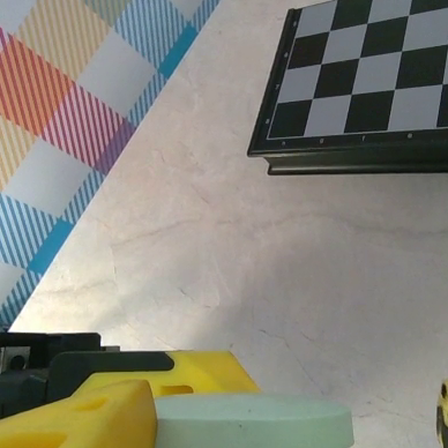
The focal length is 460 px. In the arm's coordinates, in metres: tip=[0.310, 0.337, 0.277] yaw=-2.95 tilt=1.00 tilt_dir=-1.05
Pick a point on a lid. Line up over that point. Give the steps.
Lid: pixel (253, 425)
Spot straight below the gripper: (305, 405)
Gap right in the picture ≈ -0.008 m
Gap up in the picture ≈ -0.004 m
Picture right, in the arm's axes = (cos(yaw), sin(yaw)) = (cos(-2.95), sin(-2.95)) = (-0.982, -0.190)
Picture up, in the arm's axes = (-sin(yaw), cos(yaw)) = (0.190, -0.982)
Move = gap right * picture right + gap up * picture up = -0.008 * (-0.982, -0.190) + (-0.004) * (0.190, -0.982) = (0.007, 0.005) m
Goal = tip + move = (0.310, 0.337) + (0.007, 0.005) = (0.317, 0.342) m
Length of the move = sqrt(0.007^2 + 0.005^2) = 0.009 m
Lined up before the move (within 0.02 m)? 0.009 < 0.02, so yes
